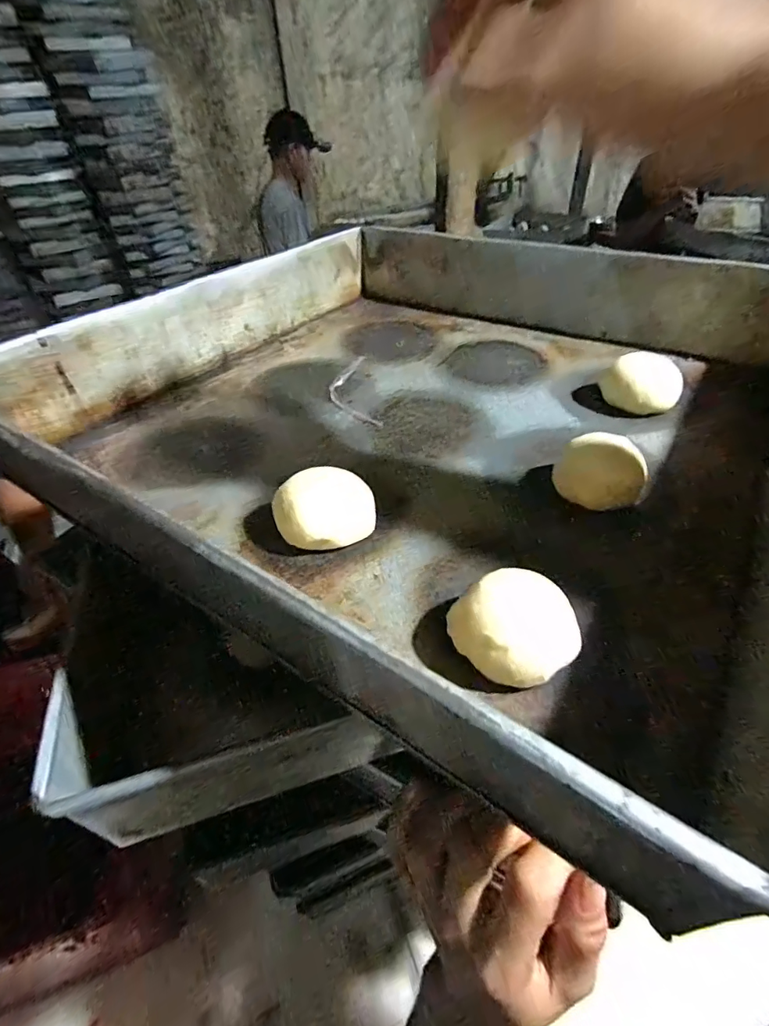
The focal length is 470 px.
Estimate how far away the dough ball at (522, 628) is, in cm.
19.2
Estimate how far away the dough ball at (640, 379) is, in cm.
32.9
